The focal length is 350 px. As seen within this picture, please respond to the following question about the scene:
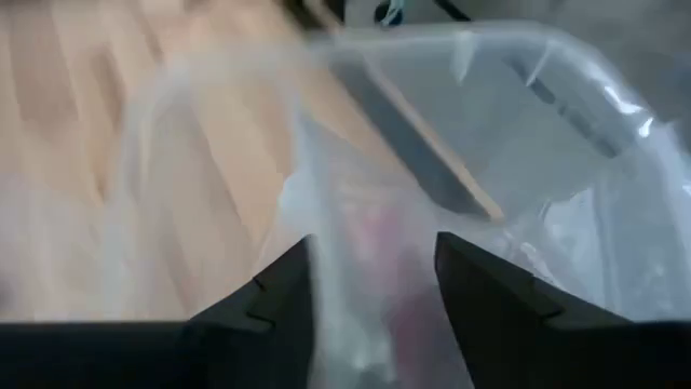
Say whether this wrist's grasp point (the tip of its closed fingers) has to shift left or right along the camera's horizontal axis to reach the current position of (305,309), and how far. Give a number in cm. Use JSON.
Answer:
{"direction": "left", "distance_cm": 2.0}

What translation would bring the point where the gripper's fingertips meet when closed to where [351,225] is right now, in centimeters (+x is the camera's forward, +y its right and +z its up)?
(15.5, -0.6, -0.5)

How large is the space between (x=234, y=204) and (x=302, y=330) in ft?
0.641

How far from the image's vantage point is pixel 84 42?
33.8 cm

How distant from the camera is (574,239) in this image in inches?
10.81

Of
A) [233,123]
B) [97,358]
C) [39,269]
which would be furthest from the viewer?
[233,123]

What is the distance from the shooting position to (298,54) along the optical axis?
0.355m

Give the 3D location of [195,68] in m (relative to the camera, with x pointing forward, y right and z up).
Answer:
(0.332, -0.141, 0.119)

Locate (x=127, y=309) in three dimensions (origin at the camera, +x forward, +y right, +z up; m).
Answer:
(0.220, -0.137, -0.073)

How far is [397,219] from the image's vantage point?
0.270 m

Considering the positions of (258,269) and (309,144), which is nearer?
(258,269)

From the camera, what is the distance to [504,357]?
0.230 feet

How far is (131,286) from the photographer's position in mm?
227

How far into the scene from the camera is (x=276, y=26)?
0.374 meters

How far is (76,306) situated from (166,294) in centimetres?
5.4

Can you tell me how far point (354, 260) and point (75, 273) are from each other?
0.607ft

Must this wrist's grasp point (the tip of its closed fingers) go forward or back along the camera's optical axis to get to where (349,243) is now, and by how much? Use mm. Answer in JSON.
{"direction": "forward", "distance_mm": 147}

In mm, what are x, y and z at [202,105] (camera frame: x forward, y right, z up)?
(310, -126, 79)

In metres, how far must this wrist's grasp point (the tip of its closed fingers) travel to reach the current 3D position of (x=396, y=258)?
0.150

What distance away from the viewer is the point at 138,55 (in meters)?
0.335

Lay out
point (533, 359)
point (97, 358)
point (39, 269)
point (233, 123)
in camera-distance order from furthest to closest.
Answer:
point (233, 123), point (39, 269), point (533, 359), point (97, 358)

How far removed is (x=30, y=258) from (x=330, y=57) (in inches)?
11.61

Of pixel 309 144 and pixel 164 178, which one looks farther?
pixel 309 144

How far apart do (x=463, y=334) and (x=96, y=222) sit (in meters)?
0.261

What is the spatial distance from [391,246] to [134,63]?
29.2cm

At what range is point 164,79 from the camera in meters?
0.322

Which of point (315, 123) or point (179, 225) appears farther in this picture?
point (315, 123)
